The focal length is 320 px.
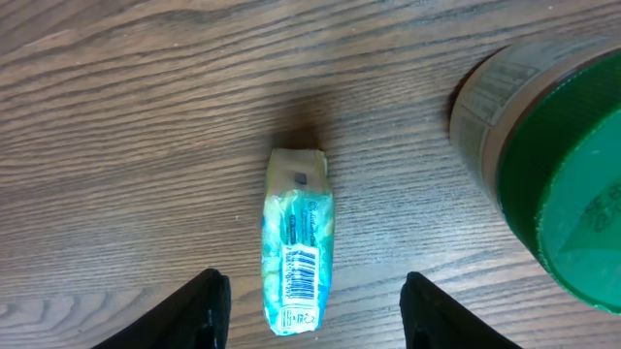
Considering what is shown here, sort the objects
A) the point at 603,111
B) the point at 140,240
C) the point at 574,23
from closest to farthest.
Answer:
the point at 603,111 → the point at 574,23 → the point at 140,240

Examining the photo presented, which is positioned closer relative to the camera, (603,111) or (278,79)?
(603,111)

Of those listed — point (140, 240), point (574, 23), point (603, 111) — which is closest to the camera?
point (603, 111)

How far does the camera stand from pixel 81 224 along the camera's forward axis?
20.9 centimetres

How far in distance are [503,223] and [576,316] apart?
81mm

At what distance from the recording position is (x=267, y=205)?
124 mm

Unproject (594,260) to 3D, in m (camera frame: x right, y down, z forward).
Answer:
(0.068, 0.021, 0.075)

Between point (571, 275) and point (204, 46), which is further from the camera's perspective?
point (204, 46)

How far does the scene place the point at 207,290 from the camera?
83 mm

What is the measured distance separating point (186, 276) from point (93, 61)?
0.142 m

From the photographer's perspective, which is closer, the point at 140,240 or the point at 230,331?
the point at 140,240

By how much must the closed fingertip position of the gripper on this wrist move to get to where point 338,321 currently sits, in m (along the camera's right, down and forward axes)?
(0.019, 0.065, 0.117)

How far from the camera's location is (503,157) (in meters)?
0.089

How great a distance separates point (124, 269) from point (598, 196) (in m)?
0.255

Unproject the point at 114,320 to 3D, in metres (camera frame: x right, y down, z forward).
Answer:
(-0.156, 0.115, 0.246)

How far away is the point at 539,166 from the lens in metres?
0.073

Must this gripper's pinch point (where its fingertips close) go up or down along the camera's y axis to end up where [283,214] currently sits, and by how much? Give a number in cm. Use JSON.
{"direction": "up", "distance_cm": 1.8}

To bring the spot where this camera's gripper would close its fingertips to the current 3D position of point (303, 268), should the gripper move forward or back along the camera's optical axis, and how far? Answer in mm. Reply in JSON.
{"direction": "forward", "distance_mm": 38}

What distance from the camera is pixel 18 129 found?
18.4 centimetres

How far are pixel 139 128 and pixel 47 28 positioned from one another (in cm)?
6.3

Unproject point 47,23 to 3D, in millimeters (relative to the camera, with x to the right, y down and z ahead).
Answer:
(-132, -76, 156)

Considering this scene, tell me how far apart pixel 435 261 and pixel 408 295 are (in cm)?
10.2

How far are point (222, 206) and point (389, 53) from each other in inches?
4.83

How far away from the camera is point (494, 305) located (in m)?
0.188

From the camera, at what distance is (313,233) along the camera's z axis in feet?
0.414

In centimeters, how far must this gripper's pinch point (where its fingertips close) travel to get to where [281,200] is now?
3.7

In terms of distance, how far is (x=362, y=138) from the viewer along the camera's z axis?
0.157 meters
